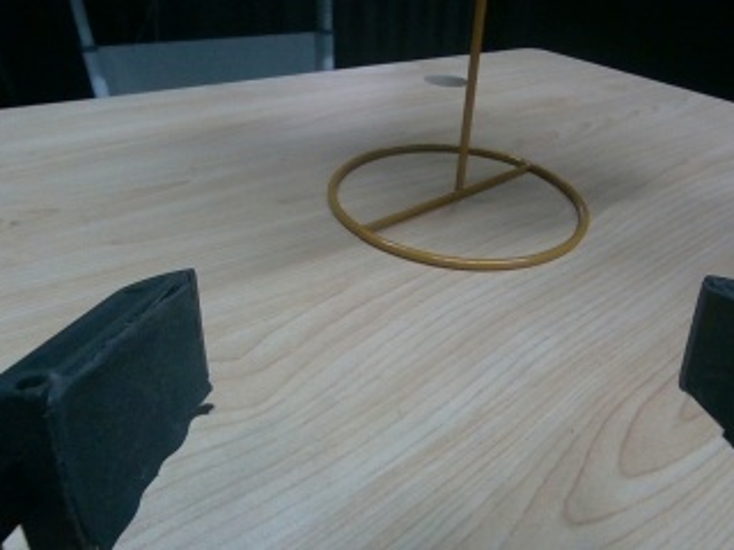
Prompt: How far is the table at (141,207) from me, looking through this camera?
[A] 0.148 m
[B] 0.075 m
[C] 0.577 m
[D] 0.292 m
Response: D

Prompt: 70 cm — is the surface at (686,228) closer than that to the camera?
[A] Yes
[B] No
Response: A

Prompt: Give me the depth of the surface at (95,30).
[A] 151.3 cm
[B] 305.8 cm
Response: A

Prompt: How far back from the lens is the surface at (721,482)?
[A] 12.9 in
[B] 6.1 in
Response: B

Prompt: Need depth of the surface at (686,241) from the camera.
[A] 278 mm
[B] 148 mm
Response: A

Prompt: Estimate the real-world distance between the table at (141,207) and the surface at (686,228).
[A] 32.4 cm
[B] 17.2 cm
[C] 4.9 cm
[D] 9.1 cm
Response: A

